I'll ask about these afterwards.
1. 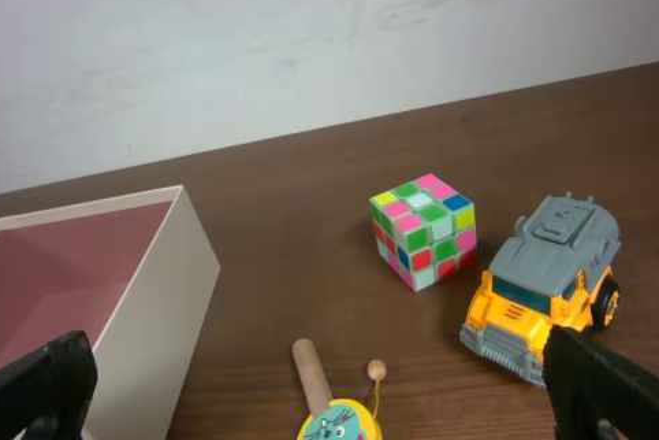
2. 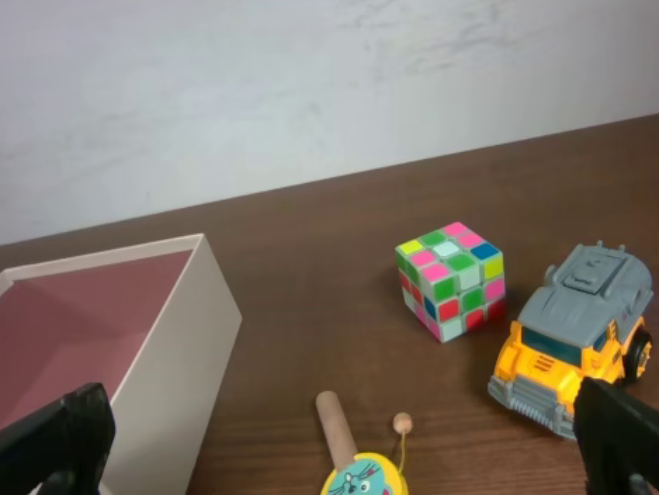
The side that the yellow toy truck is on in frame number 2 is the right.
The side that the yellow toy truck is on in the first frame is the right.
